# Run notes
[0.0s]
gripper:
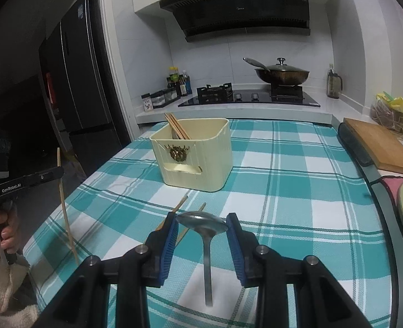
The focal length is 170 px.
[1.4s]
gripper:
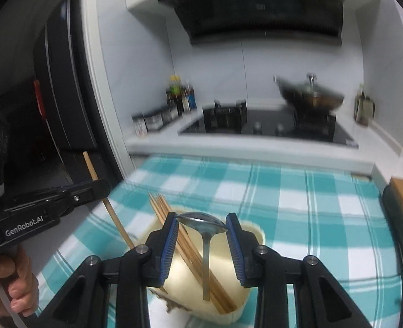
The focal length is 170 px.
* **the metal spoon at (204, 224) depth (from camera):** 11.3 cm
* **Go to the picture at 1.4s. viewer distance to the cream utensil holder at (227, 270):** 25.9 cm
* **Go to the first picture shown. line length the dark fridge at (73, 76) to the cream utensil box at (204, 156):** 127.8 cm
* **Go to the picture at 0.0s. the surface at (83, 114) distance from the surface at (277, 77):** 131.5 cm
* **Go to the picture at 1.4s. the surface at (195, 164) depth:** 59.3 cm
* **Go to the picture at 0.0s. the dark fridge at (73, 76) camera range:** 87.4 cm
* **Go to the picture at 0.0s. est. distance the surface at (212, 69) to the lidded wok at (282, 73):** 63.7 cm
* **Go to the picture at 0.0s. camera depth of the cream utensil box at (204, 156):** 32.3 cm
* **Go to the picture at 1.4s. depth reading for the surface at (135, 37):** 67.8 cm
